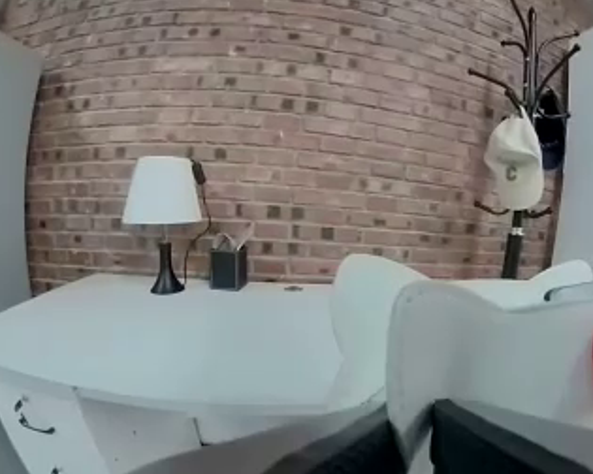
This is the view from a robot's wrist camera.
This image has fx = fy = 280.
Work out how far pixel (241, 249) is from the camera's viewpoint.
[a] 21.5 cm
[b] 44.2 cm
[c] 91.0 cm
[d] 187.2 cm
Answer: c
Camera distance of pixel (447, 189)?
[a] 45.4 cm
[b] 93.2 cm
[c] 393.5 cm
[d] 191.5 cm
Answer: b
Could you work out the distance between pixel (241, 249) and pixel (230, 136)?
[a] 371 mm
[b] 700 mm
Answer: a
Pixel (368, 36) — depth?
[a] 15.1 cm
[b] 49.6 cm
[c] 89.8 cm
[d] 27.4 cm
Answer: c
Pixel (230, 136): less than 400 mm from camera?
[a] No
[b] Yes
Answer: a
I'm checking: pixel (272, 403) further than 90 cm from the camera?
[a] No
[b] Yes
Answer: a
